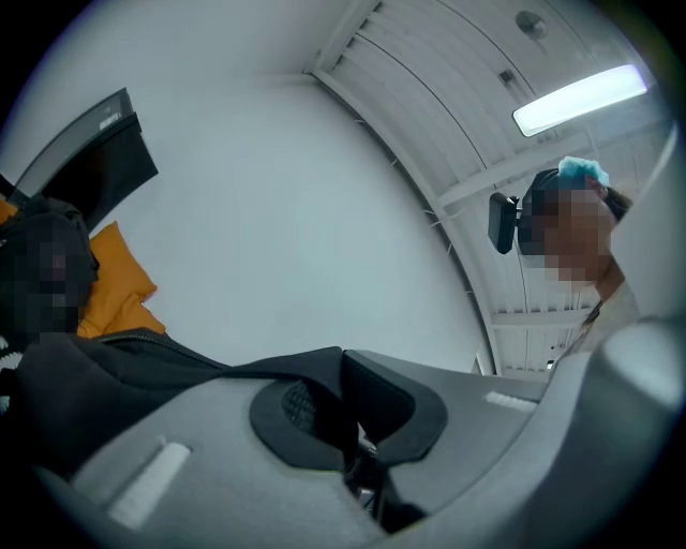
The camera depth at pixel (416, 164) is 5 feet.
Measured from the camera, pixel (436, 308) is 5 feet away.
From the camera's viewpoint, the farther of pixel (256, 258) and pixel (229, 325) is pixel (256, 258).
Between pixel (441, 238) and pixel (243, 336), the lens is nearest to pixel (243, 336).
From where the picture was taken, pixel (473, 300) is about 7 feet away.
